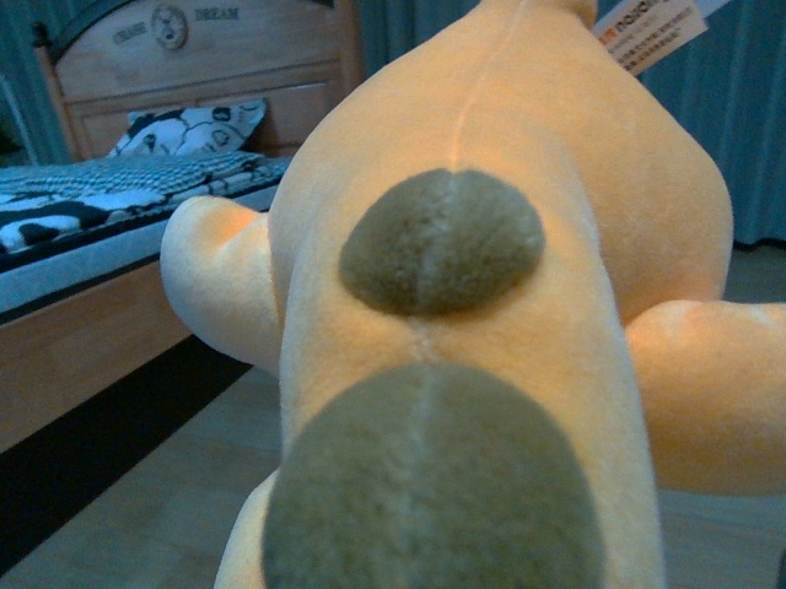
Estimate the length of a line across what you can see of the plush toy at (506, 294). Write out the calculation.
Real size ≈ 13.7 cm
Edge pixels: (168, 294), (720, 294)
Size in pixels = 720 − 168 = 552 px
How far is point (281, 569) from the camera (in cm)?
6.1
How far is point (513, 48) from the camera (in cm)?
11.5
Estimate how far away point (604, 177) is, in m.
0.095
